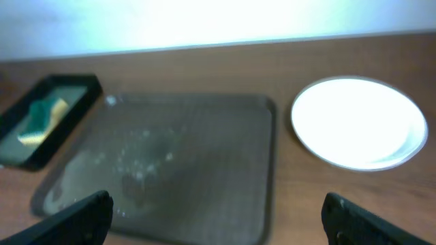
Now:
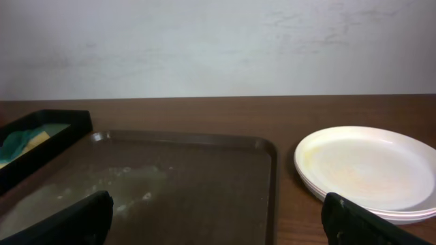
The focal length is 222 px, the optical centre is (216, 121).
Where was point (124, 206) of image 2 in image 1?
[152, 166]
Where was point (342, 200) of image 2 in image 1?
on the gripper
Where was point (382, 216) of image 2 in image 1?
[356, 168]
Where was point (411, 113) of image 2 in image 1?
[409, 56]
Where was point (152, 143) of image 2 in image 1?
[163, 104]
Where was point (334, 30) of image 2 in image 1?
out of view
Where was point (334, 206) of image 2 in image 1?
on the gripper
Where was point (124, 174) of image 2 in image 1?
[145, 137]
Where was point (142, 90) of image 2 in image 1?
[140, 41]
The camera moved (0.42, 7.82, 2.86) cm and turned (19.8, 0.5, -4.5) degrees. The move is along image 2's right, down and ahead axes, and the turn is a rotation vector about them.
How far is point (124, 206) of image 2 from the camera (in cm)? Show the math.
In image 1: (152, 166)
Lens distortion: small
Without the rotation = (152, 166) rotated by (-19.8, -0.5, 4.5) degrees = (133, 249)
Shift in y = 249 - 206 = 43 px
Pixels from centre = 249 - 121 = 128 px
Depth = (focal length * move down - pixels from centre * move ahead) / shift = (222 * 7.82 - 128 * 2.86) / 43 = (1736.04 - 366.08) / 43 = 1369.96 / 43 = 31.9 cm
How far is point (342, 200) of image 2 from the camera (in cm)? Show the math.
In image 1: it moves with the camera, so can't triangulate
Estimated depth ≈ 8.2 cm
